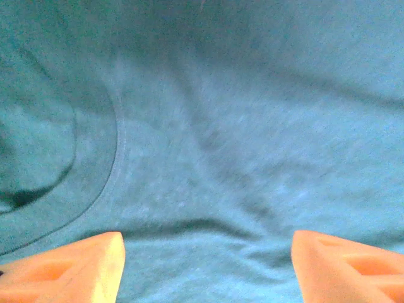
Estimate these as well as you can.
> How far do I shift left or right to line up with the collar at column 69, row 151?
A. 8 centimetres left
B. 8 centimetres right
A. 8 centimetres left
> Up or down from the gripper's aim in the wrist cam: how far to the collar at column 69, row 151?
1 centimetre up
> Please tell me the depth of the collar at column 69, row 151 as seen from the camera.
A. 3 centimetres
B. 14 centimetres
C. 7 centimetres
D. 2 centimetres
B. 14 centimetres
